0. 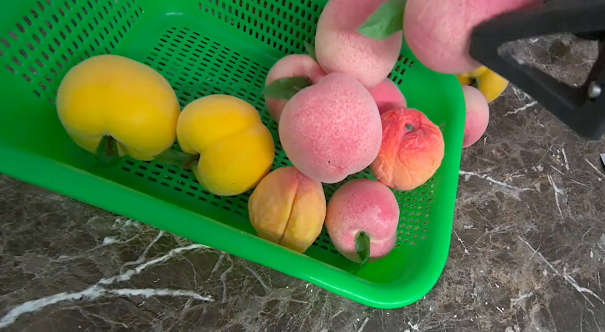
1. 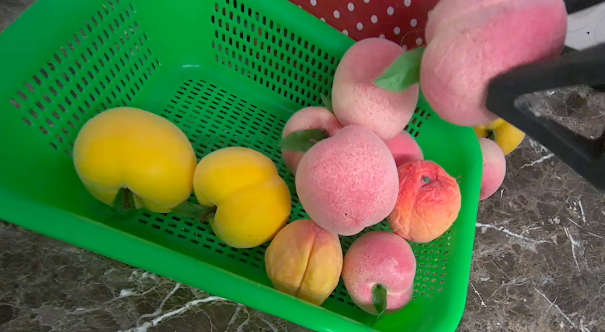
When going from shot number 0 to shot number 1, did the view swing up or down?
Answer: up
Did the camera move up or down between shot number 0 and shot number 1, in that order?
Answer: up
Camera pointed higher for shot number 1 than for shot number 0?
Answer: yes
